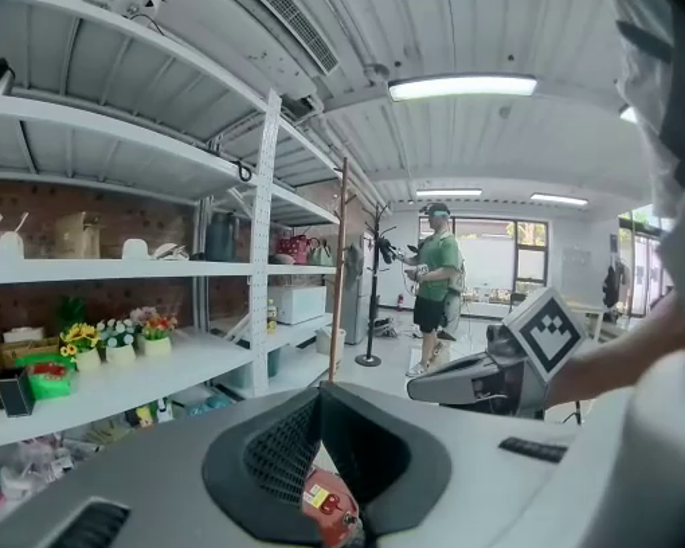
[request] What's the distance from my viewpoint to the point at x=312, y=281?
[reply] 2481 mm
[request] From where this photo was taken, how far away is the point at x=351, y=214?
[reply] 3795 mm
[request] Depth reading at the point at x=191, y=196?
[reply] 975 mm
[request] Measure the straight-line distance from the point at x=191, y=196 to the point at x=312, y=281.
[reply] 1687 mm
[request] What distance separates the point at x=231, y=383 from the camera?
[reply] 1172 mm
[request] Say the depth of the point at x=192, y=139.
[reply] 980 mm
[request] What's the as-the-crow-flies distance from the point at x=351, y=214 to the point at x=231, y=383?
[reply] 3378 mm
